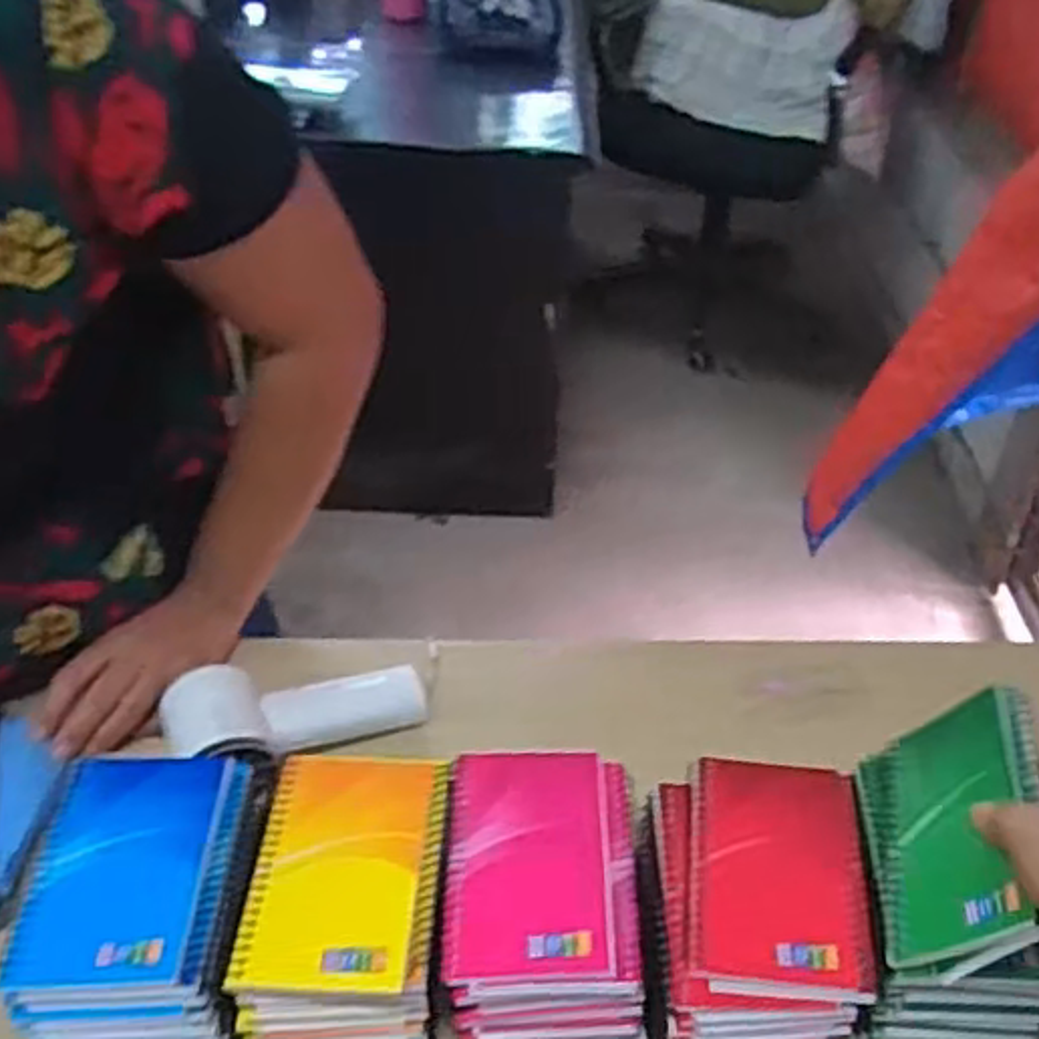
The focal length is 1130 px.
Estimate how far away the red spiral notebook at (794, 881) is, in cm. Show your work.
Opposite edges: (779, 763), (780, 995)
Real size ≈ 12.5 cm
Size in pixels = √((780 − 779)² + (995 − 763)²) = 232 px
Distance = focal length × real size / size in pixels = 1130 × 12.5 / 232 = 60.9 cm
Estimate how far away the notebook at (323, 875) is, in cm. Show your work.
Opposite edges: (336, 757), (336, 993)
Real size ≈ 12.3 cm
Size in pixels = 993 − 757 = 236 px
Distance = focal length × real size / size in pixels = 1130 × 12.3 / 236 = 58.9 cm
